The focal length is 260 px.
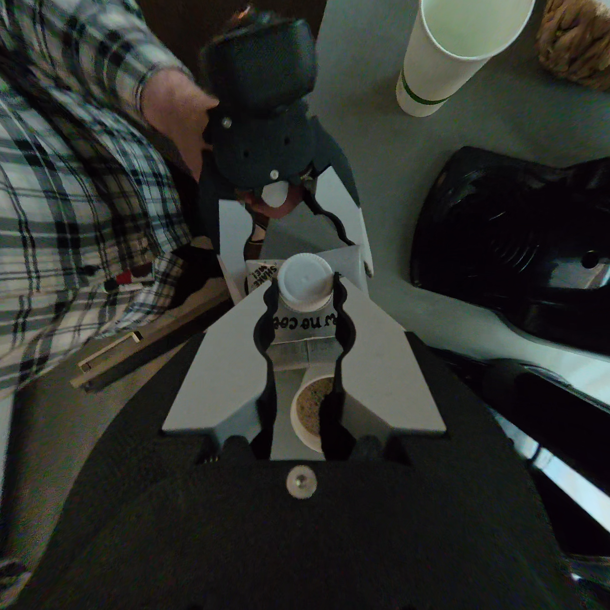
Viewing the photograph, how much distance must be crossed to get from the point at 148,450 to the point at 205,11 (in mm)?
1890

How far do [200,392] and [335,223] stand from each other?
189mm

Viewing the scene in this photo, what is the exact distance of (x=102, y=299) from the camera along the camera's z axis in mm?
312

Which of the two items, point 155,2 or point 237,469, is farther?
point 155,2

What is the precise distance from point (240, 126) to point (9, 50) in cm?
26.9

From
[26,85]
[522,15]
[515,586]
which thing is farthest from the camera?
[26,85]

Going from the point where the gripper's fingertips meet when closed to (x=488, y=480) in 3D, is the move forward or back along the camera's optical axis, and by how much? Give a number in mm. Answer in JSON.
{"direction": "back", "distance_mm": 99}

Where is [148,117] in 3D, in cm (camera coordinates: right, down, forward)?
(-14.2, -17.1, 23.3)

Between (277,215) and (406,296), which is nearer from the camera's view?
(277,215)

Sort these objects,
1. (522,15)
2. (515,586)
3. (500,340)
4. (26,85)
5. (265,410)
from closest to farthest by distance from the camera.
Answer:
(515,586) → (265,410) → (522,15) → (26,85) → (500,340)

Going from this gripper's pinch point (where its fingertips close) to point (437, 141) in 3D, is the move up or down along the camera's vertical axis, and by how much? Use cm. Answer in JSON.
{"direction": "up", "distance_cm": 19.1}

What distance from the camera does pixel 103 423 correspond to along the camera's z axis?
1586mm

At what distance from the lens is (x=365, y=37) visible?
30.7cm

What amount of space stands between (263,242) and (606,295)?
0.42 meters

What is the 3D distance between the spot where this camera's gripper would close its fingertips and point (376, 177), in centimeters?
25.1

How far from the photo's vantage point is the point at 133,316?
1.358 feet

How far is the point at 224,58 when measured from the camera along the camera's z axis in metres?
0.09

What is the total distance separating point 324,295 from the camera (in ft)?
0.46

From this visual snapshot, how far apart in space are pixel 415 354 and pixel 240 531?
66mm

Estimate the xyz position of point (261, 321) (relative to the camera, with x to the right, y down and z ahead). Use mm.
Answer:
(-17, 7, 100)

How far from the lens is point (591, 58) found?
0.793 feet

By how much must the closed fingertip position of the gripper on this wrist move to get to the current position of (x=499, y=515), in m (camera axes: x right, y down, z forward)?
(0.036, 0.055, -0.104)

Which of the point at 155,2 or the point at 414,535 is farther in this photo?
the point at 155,2

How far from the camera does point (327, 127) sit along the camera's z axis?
1.064 feet

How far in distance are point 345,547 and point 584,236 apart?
452 mm

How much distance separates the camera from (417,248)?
0.33 m

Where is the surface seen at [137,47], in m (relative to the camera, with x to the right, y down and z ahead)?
(-0.140, -0.215, 0.214)
